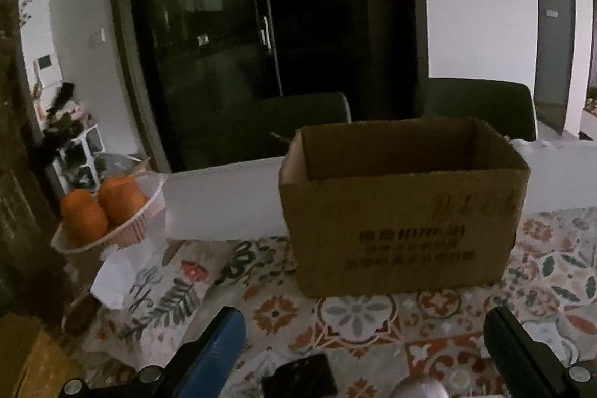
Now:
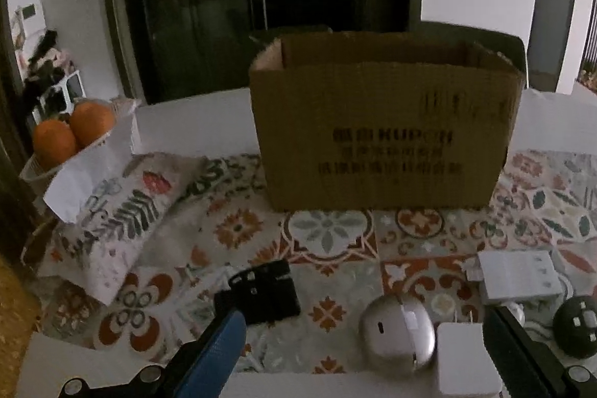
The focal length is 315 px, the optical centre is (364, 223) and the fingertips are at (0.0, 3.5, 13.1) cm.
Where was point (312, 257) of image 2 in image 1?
[344, 342]
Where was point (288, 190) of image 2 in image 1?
[319, 280]
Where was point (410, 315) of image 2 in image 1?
[431, 395]
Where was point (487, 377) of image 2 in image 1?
out of view
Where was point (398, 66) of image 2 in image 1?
[414, 176]
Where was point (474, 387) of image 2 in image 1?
out of view
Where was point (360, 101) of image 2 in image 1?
[381, 208]
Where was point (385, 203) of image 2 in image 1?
[407, 287]
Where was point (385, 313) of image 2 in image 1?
[410, 393]
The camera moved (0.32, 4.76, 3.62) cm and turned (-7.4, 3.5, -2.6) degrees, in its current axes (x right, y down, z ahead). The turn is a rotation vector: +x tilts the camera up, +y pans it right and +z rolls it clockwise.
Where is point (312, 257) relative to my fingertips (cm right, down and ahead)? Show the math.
Match in image 1: (344, 342)
Lens distortion: too large to triangulate
Depth by eye ≈ 27.7 cm
Right of the camera = (x - centre x) * depth / focal length = (312 - 364) * 27.7 / 315 = -4.6 cm
Down from the camera = (y - centre y) * depth / focal length = (257 - 223) * 27.7 / 315 = 3.0 cm
Offset = (right, down, depth) - fingertips = (-4.6, 3.0, 27.7) - (0.0, 3.5, 13.1) = (-4.6, -0.5, 14.6) cm
Is that point where the fingertips would close? no
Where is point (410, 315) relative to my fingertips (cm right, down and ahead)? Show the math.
Match in image 1: (431, 395)
Lens distortion: too large to triangulate
Depth by eye ≈ 20.3 cm
Right of the camera ≈ 3.1 cm
Down from the camera ≈ 6.2 cm
Offset = (right, down, depth) - fingertips = (3.1, 6.2, 20.3) - (0.0, 3.5, 13.1) = (3.1, 2.7, 7.2) cm
Is that point where the fingertips would close? no
